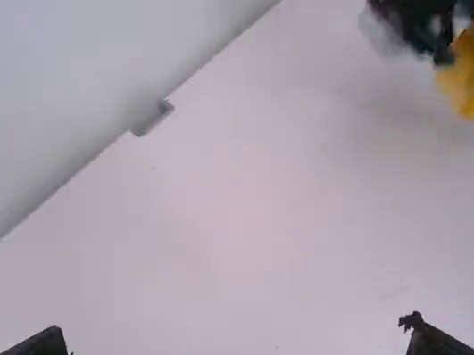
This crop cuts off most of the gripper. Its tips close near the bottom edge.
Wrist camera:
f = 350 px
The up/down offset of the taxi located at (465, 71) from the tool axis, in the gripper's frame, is 5.6 centimetres up.
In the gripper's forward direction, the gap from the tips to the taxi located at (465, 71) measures 23.0 centimetres.
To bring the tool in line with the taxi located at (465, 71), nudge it right.
